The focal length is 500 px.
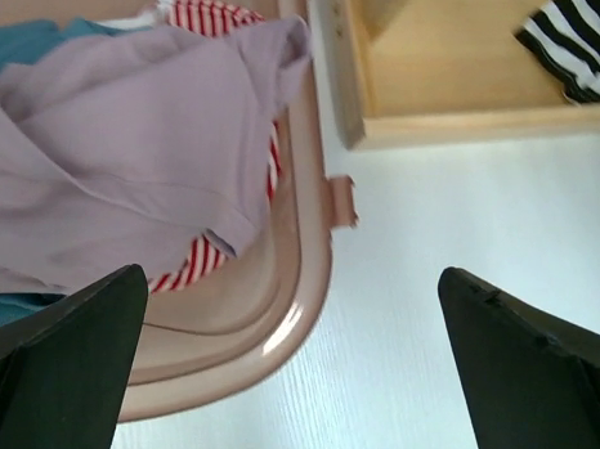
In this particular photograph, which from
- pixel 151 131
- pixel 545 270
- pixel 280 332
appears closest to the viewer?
pixel 151 131

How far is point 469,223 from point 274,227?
202mm

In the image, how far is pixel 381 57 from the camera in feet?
1.611

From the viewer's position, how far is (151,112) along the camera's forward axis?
315mm

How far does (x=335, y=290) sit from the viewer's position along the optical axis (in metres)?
0.455

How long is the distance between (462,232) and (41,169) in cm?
36.9

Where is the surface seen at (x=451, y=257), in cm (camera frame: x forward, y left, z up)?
(48.2, -14.6, -3.2)

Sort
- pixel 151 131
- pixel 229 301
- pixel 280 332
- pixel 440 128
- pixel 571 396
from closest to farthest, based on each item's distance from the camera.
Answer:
pixel 571 396 → pixel 151 131 → pixel 280 332 → pixel 229 301 → pixel 440 128

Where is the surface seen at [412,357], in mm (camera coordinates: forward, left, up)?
(461, -103, -121)

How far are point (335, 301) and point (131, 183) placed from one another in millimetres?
218

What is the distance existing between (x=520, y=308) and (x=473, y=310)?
1.6 cm

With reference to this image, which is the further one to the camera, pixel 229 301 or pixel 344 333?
pixel 344 333

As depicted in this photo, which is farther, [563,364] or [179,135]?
[179,135]

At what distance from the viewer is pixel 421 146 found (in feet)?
1.597

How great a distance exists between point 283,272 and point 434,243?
6.67 inches

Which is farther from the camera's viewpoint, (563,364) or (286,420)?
(286,420)

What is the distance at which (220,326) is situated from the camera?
0.393 meters

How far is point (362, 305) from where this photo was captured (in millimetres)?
458

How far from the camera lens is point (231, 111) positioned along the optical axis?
34.2cm

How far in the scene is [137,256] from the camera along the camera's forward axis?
0.345m

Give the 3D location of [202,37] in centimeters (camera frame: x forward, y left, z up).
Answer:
(34.6, 6.8, 13.0)

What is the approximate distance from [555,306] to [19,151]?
1.585 feet

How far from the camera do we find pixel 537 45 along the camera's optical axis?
1.714 feet
